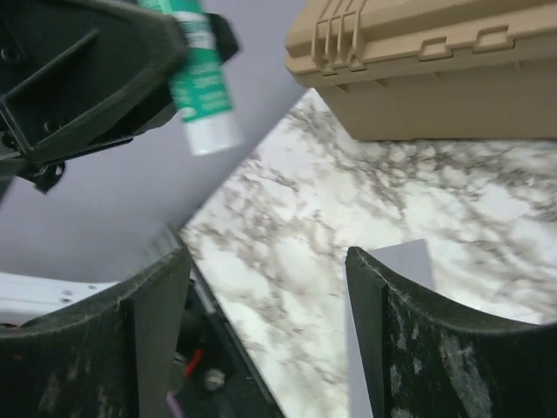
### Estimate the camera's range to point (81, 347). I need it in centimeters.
It's about 6.9 cm away.

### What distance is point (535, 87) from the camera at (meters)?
Close to 0.333 m.

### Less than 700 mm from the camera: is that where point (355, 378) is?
Yes.

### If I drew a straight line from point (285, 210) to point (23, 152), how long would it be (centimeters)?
Close to 46.3 cm.

